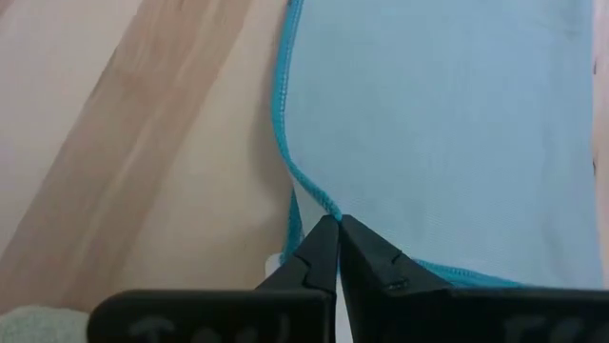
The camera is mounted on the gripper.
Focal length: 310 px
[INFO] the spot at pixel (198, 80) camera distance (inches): 5.1
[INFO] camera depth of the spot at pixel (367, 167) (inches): 5.9
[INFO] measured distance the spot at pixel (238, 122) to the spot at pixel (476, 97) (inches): 5.4
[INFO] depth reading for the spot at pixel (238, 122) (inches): 5.2
